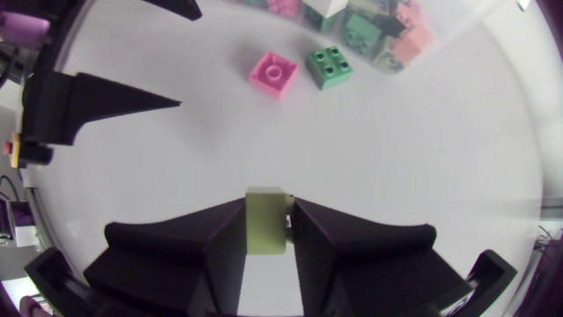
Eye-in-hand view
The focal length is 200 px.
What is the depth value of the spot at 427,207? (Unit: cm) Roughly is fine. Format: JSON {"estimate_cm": 15}
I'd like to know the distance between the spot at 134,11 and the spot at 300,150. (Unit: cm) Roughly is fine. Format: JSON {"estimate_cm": 35}
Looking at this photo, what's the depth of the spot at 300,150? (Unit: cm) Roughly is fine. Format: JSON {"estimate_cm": 17}
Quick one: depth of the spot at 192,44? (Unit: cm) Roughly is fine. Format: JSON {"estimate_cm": 19}
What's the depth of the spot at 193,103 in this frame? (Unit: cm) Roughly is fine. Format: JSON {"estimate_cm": 18}
